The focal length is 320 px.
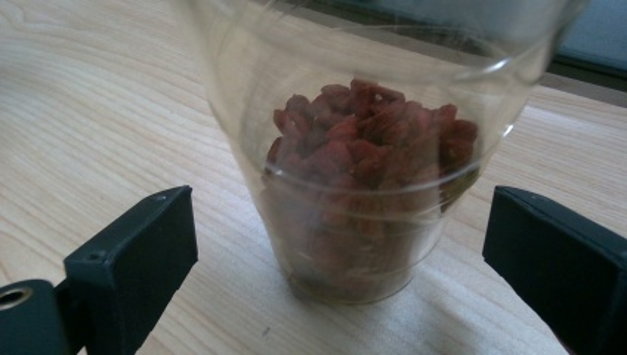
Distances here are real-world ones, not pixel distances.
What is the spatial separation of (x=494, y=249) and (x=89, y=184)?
0.179 metres

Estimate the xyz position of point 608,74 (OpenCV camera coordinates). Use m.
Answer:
(0.157, -0.054, 0.170)

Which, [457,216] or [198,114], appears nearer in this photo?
[457,216]

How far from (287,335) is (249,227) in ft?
0.156

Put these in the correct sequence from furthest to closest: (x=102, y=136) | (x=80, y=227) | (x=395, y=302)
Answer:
(x=102, y=136)
(x=80, y=227)
(x=395, y=302)

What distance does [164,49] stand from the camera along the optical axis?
0.736 feet

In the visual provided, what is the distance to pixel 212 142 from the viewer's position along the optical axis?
0.171m

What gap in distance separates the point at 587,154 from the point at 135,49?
279 mm

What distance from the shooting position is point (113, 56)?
0.224m

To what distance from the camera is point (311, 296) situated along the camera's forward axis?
12.3 cm

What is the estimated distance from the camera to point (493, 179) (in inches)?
5.75

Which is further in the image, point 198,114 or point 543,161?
point 198,114

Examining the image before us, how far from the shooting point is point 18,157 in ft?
0.577

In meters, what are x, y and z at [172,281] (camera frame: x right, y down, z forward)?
(-0.033, 0.025, 0.076)

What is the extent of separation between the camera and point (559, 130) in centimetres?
15.9

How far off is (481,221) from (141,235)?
0.127 meters

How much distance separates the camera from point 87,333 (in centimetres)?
5.8
